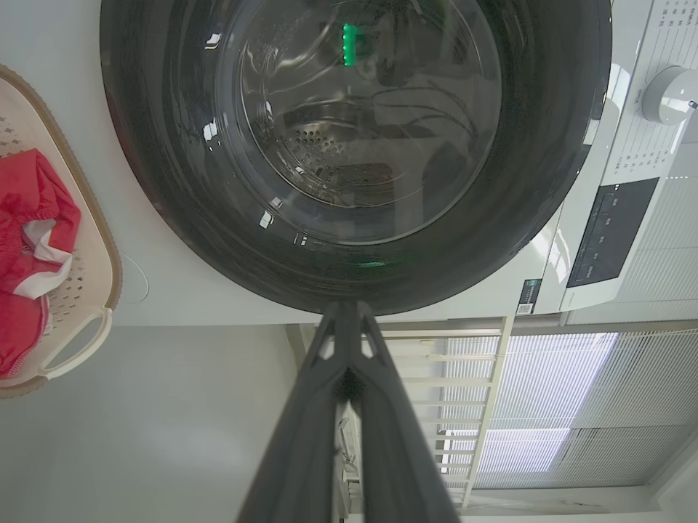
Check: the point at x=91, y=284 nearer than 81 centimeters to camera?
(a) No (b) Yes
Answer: b
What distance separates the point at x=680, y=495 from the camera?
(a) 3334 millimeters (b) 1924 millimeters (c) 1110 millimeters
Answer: b
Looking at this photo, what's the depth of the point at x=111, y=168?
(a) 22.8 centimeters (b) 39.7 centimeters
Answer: b
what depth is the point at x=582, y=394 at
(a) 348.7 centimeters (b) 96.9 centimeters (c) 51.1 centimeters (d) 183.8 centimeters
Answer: d
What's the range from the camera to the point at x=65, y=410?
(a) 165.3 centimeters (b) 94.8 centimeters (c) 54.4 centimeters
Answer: c
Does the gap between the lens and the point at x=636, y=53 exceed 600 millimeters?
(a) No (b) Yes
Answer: a
